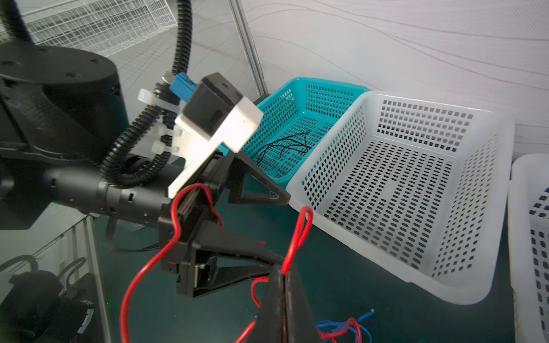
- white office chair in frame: No
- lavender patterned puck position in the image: Not in frame
- depth margin the surface at x=252, y=309 over the surface at x=101, y=154 (inches): 7.0
- teal basket position in the image: x=326, y=97
- the surface at x=497, y=190 camera depth (inches): 9.8
